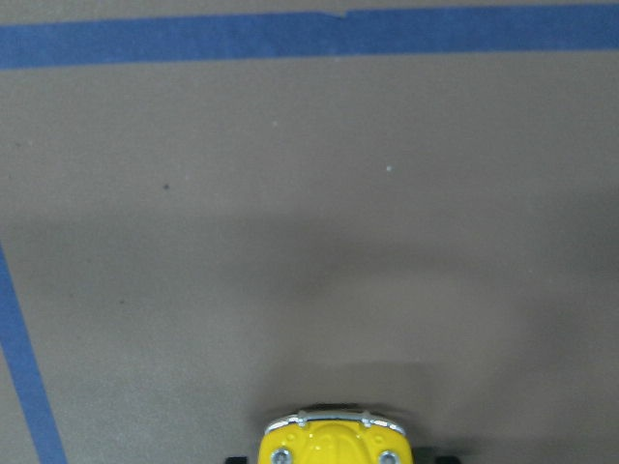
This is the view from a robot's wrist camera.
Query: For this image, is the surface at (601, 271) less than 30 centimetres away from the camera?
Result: yes
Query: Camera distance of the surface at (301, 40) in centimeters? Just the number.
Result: 11.3
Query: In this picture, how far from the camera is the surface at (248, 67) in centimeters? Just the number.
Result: 11.5
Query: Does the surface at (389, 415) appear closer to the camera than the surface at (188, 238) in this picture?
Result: no
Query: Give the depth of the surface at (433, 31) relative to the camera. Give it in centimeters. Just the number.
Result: 11.2
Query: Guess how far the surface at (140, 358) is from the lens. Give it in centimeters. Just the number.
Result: 14.8
